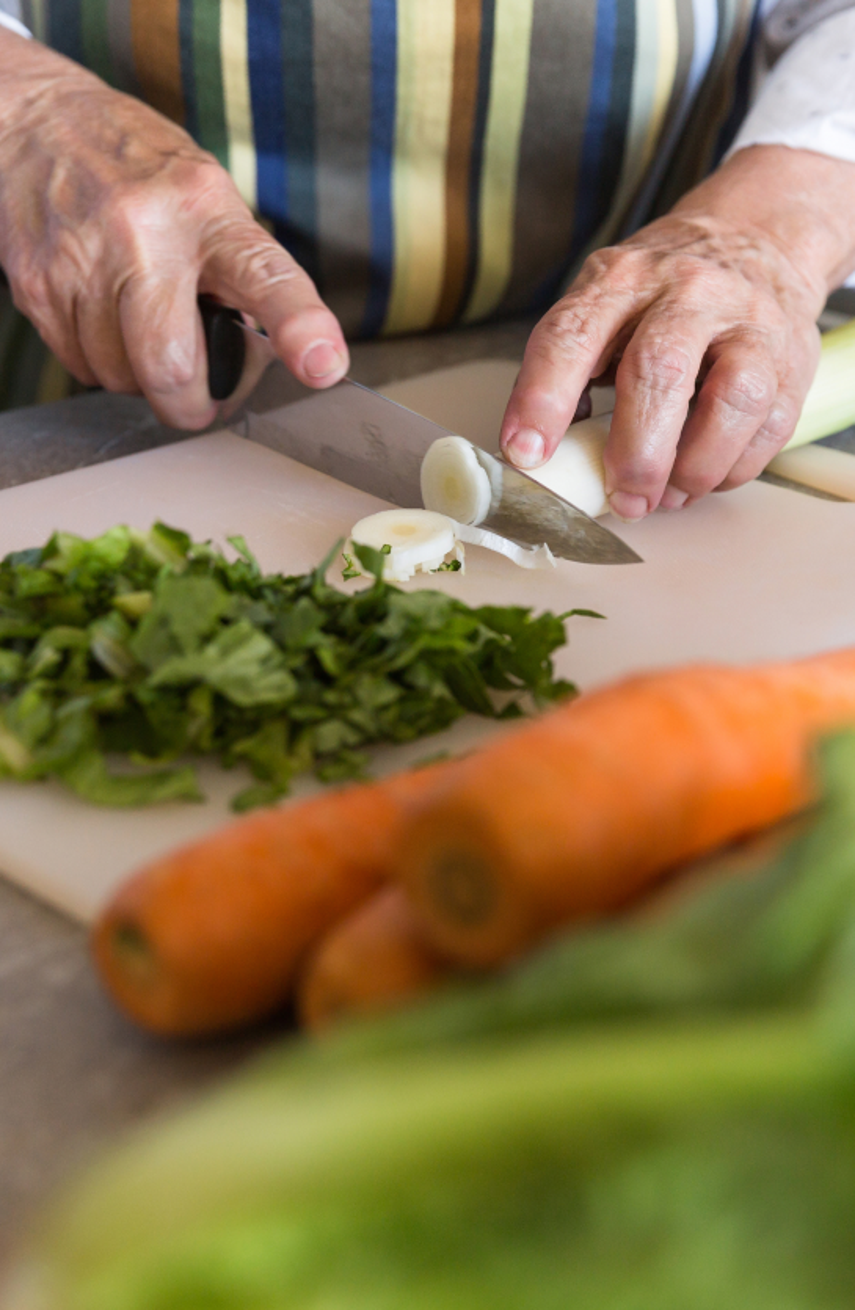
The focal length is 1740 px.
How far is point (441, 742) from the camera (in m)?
0.544
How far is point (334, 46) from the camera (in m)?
0.790
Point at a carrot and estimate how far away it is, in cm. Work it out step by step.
Pixel: (245, 909)
Edge pixels: (116, 1000), (446, 764)
Span in pixels = sqrt((446 - 116)^2 + (1000 - 764)^2) = 406 px
Real span: about 10.4 cm
Depth = focal length * real span / span in pixels = 1740 * 10.4 / 406 = 44.6 cm
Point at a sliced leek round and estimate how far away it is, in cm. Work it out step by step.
Pixel: (407, 540)
Edge pixels: (350, 535), (455, 545)
Span in pixels = sqrt((455 - 350)^2 + (545 - 535)^2) = 105 px
Real span: about 3.9 cm
Depth = focal length * real span / span in pixels = 1740 * 3.9 / 105 = 64.6 cm
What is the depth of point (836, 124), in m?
0.790
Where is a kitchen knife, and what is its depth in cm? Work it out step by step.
Pixel: (375, 441)
Edge pixels: (209, 360), (639, 560)
Span in pixels = sqrt((639 - 209)^2 + (560 - 360)^2) = 474 px
Real span: about 19.3 cm
Depth = focal length * real span / span in pixels = 1740 * 19.3 / 474 = 70.8 cm
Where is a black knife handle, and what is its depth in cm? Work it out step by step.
Pixel: (221, 347)
Edge pixels: (217, 300), (226, 399)
Span in pixels = sqrt((226 - 217)^2 + (399 - 300)^2) = 99 px
Real span: about 4.2 cm
Depth = focal length * real span / span in pixels = 1740 * 4.2 / 99 = 73.8 cm
